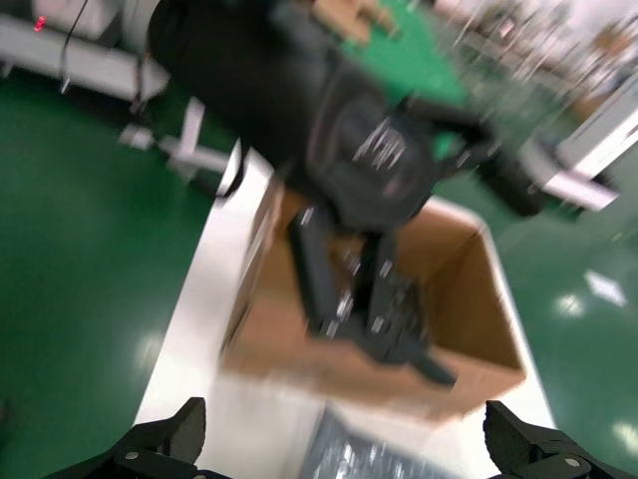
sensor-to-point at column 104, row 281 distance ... 1.18 m.
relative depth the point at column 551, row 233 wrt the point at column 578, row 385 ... 0.86 m.
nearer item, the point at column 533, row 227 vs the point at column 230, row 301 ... The point at column 230, row 301.
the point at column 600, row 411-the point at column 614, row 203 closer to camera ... The point at column 600, row 411.
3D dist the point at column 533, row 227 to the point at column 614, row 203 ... 1.61 m.
